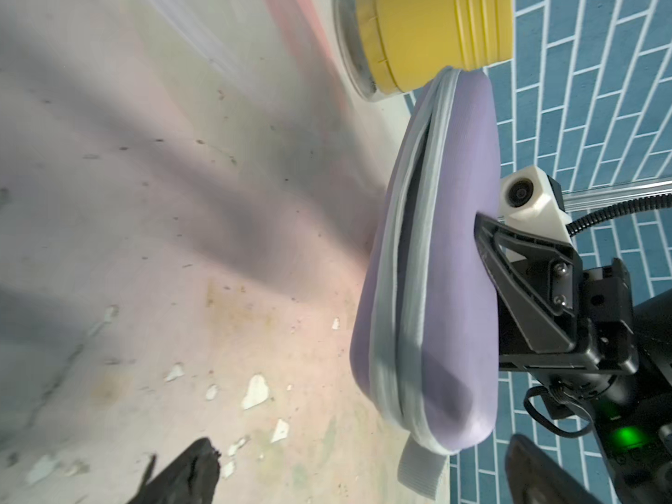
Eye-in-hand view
Question: Can you tell if the surface at column 362, row 319 is more than 21 cm away from the camera?
Answer: Nope

Question: Find the distance between the surface at column 472, row 484 and the camera.
Answer: 64.1 cm

Question: How far from the surface at column 64, row 202 is the surface at column 362, row 319?
Answer: 11.4 cm

Question: Tell me how far it is between the surface at column 472, row 484 and the surface at column 44, row 468.
Answer: 78.4 cm

Question: If you measured straight from the surface at column 267, row 149 to the surface at column 516, row 356 with a ruler, what would you get?
Answer: 19.3 cm

